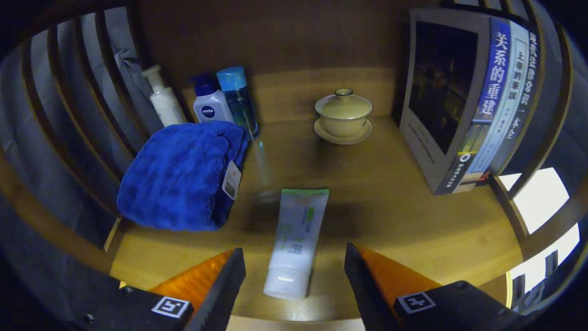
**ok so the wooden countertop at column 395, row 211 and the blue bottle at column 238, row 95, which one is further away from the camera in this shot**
The blue bottle

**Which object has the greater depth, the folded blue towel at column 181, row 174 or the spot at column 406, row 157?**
The spot at column 406, row 157

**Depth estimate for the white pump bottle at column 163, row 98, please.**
0.322 metres

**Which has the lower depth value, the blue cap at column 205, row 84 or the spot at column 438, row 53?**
The spot at column 438, row 53

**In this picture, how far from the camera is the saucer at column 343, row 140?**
0.342 metres

